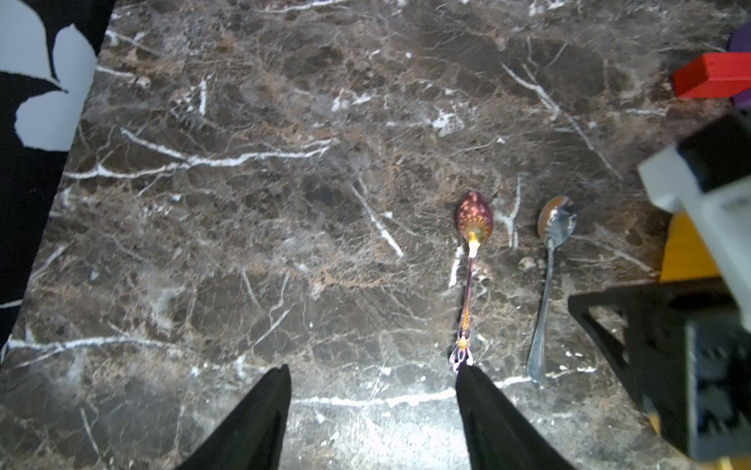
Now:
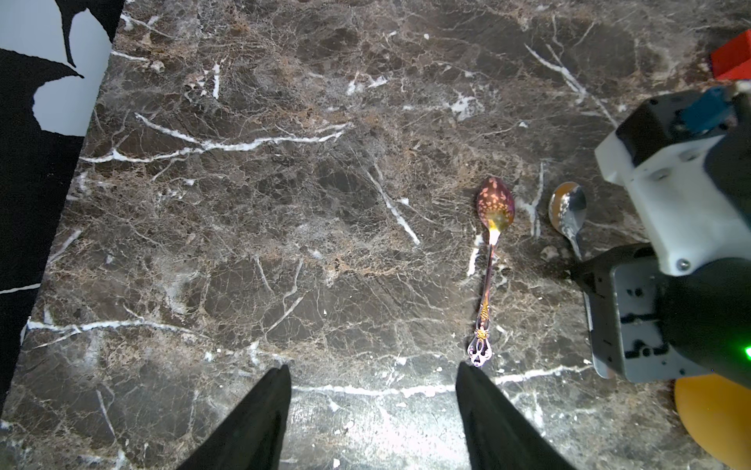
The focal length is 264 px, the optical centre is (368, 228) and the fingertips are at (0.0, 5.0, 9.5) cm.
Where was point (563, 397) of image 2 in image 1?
[541, 403]
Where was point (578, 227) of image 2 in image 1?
[562, 239]
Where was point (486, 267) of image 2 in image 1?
[467, 278]
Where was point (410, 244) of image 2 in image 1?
[393, 256]
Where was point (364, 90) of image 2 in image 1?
[349, 106]
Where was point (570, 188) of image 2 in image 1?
[558, 202]
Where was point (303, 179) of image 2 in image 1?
[289, 193]
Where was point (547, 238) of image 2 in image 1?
[524, 249]
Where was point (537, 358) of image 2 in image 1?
[516, 365]
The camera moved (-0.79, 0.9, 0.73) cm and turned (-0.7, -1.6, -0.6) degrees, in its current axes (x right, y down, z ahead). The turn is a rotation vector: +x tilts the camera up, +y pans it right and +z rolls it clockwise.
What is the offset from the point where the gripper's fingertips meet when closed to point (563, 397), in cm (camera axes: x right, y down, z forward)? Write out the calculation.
Same point in image 1: (541, 403)
Lens distortion: small
With the camera's turn undone = (541, 403) rotated by (0.7, 1.6, 0.6) degrees = (548, 403)
Disparity in x = 548 − 563 = -15 px
Pixels from centre = 548 − 368 = 180 px
Depth = (focal length × move right − pixels from centre × move ahead) ÷ disparity = (264 × (-0.79) − 180 × 0.73) ÷ (-15) = (-208.56 − 131.4) ÷ (-15) = -339.96 ÷ (-15) = 22.7 cm
Right of the camera ≈ 16.9 cm
Down from the camera ≈ 13.7 cm
From the fingertips = (right, down, depth) − fingertips = (16.9, 13.7, 22.7) − (0.0, 5.0, 9.5) = (16.9, 8.7, 13.2) cm
Between the fingers? no
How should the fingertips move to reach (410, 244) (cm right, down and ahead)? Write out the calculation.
Same point in image 1: (393, 256)
Lens distortion: small, but non-square pixels can throw off triangulation
Estimated depth ≈ 25.6 cm
Right of the camera ≈ 4.0 cm
Down from the camera ≈ 1.4 cm
From the fingertips = (right, down, depth) − fingertips = (4.0, 1.4, 25.6) − (0.0, 5.0, 9.5) = (4.0, -3.6, 16.1) cm
Between the fingers? no
